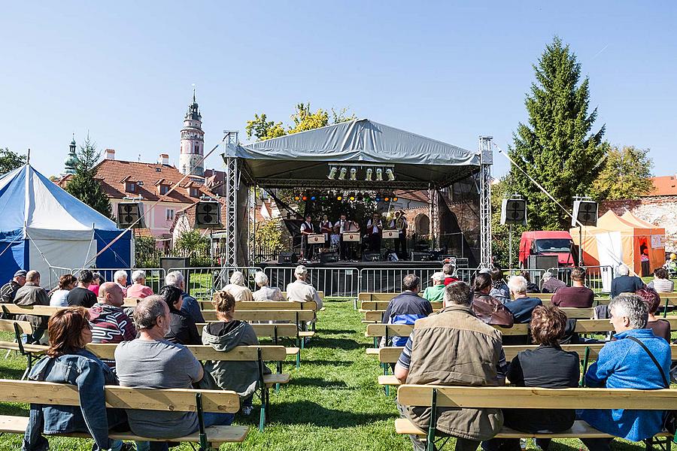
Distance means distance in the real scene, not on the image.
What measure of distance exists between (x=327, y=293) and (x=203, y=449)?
10277 mm

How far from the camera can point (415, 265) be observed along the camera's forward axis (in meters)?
13.7

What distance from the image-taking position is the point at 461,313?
2.85 m

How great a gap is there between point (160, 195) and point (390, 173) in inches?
1537

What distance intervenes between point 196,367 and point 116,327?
1525 millimetres

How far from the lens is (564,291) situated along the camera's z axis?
20.3ft

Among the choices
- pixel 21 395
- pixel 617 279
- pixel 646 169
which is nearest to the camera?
pixel 21 395

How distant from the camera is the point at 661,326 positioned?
3.87 m

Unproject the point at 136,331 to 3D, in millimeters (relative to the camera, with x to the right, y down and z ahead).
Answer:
(-1725, 909, 4375)

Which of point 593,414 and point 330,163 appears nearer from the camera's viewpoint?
point 593,414

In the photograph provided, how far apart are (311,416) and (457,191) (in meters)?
12.1

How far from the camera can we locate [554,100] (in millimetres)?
26531

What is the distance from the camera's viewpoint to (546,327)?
2875mm

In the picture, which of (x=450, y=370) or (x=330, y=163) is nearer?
(x=450, y=370)

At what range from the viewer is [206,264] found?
2422cm

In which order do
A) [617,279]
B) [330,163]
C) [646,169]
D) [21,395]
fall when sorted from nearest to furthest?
1. [21,395]
2. [617,279]
3. [330,163]
4. [646,169]

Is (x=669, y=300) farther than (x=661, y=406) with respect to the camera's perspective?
Yes

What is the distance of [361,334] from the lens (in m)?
7.78

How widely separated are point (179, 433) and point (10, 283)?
6010 mm

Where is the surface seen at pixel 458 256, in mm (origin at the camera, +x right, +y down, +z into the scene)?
(3668, 954, 15656)

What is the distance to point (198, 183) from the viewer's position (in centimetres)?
6159

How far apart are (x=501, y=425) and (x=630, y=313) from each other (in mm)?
1037

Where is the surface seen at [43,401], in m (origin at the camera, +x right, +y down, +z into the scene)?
(-1.56, 0.93, 2.71)
